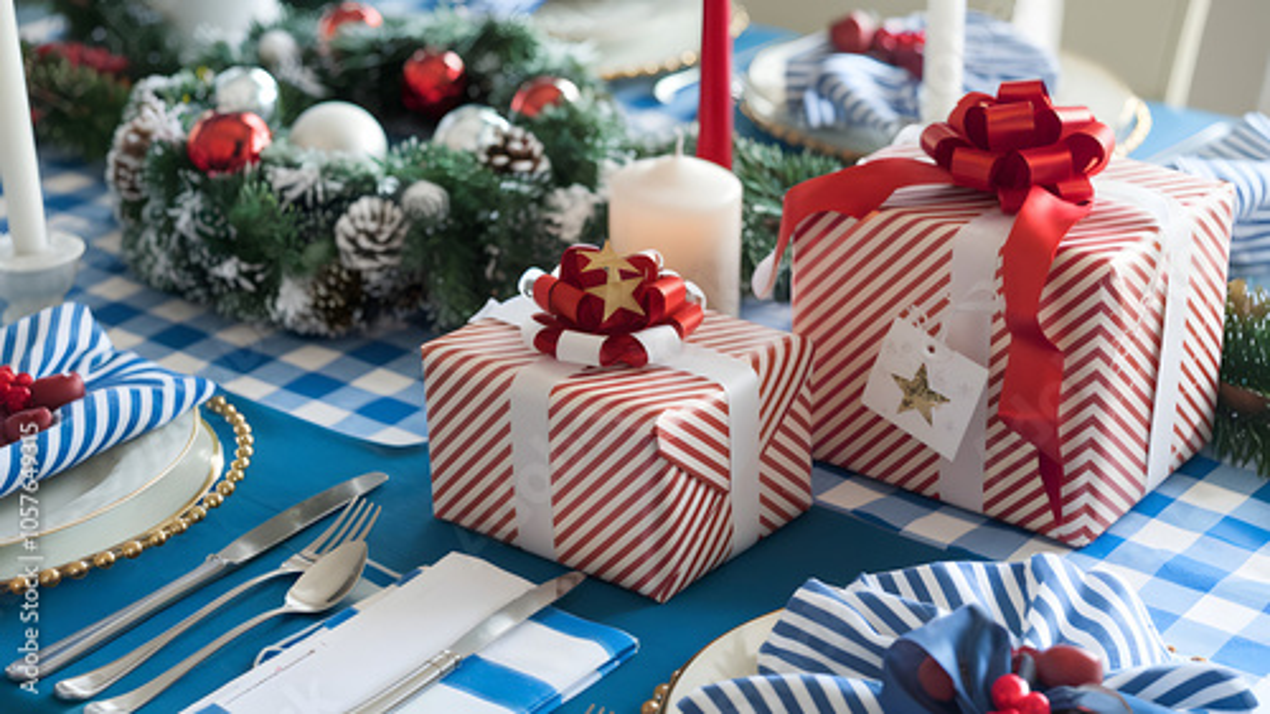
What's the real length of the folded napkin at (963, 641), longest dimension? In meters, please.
0.256 meters.
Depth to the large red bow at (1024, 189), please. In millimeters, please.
1181 millimeters.
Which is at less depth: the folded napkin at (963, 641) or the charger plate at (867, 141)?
The folded napkin.
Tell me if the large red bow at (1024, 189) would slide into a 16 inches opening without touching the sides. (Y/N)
Y.
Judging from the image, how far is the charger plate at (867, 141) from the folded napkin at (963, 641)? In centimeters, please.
68.8 centimeters.
